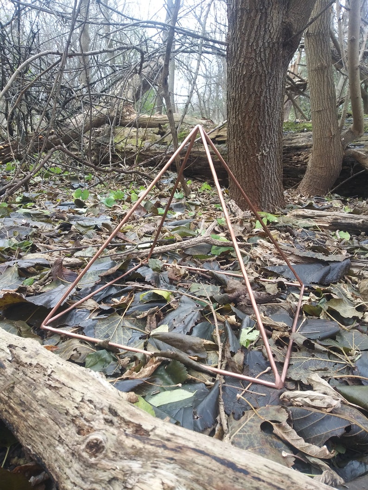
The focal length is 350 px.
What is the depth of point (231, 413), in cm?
38.6
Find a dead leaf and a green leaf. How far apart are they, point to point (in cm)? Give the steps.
Dead leaf: pixel (300, 441), depth ≈ 36.1 cm
Green leaf: pixel (170, 397), depth ≈ 39.6 cm
Difference in the image plane ≈ 13.7 cm
Depth difference = 39.6 − 36.1 = 3.5 cm
Distance = √(difference in the image plane² + depth difference²) = √(13.7² + 3.5²) = 14.1 cm
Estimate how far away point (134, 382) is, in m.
0.413
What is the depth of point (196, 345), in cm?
47.4
